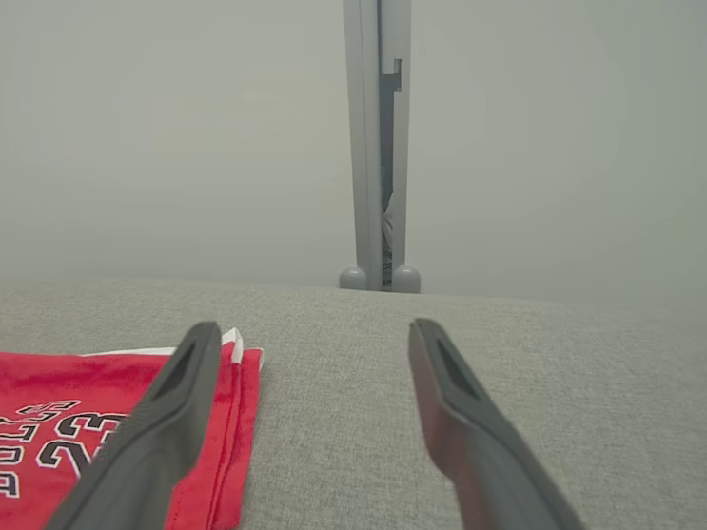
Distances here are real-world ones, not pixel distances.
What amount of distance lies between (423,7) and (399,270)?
1.057ft

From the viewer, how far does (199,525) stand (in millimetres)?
163

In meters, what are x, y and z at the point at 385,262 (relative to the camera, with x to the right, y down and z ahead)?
(0.044, -0.003, 0.683)

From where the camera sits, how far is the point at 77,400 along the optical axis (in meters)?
0.208

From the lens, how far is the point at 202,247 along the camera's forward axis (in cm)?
69.8

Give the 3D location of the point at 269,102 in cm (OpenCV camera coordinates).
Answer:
(-10.6, -20.2, 58.9)

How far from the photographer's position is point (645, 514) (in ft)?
0.603

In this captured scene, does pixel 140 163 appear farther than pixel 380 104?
Yes

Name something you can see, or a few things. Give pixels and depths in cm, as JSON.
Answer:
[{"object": "grey post", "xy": [367, 102], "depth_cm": 57.7}]

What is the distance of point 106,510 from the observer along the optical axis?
0.057 m

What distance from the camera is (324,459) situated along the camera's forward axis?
205mm

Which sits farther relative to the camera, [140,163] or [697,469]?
[140,163]

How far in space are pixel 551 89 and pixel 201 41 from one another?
1.339 feet

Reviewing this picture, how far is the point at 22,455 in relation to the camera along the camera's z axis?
0.171 metres

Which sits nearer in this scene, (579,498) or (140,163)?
(579,498)

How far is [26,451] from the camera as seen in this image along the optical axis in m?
0.173

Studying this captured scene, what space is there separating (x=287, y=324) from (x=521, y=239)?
16.09 inches

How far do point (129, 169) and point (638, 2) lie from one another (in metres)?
0.635
